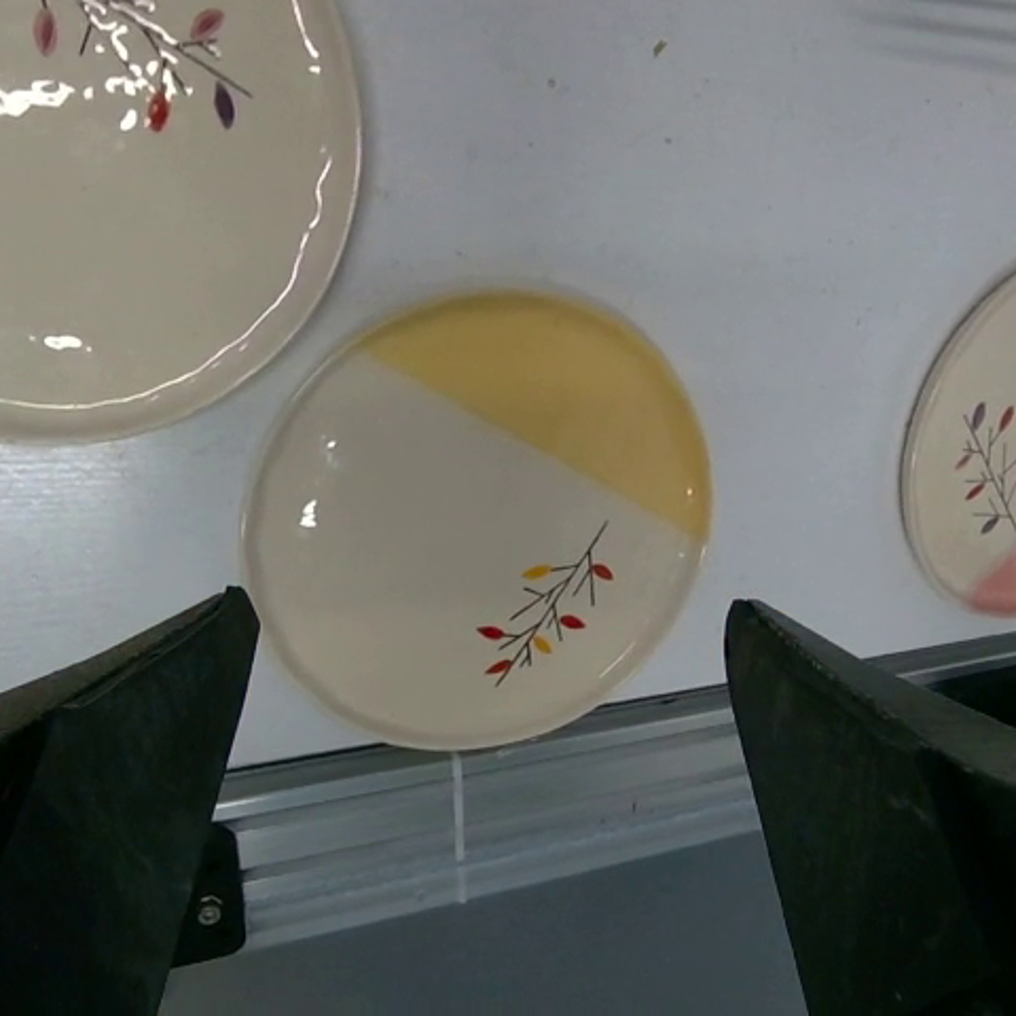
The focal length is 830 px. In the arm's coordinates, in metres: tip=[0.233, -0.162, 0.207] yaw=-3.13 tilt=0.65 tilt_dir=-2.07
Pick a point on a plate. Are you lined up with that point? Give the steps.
Plate: at (477, 513)
Spot straight below the gripper: (334, 405)
Error right in the image ~ 0.057 m
Error up in the image ~ -0.051 m
Image right, in the arm's axes = (cos(yaw), sin(yaw)) = (cos(-3.13), sin(-3.13)) = (-1.000, -0.012)
Image up, in the arm's axes = (-sin(yaw), cos(yaw)) = (0.012, -1.000)
Move = error right * image right + error up * image up = 0.057 * (-1.000, -0.012) + (-0.051) * (0.012, -1.000) = (-0.058, 0.050) m
Target = tip + move = (0.233, -0.162) + (-0.058, 0.050) = (0.175, -0.112) m
Distance to move = sqrt((-0.058)**2 + 0.050**2) = 0.077 m
Lined up (within 0.02 m)? 0.077 >= 0.02, so no
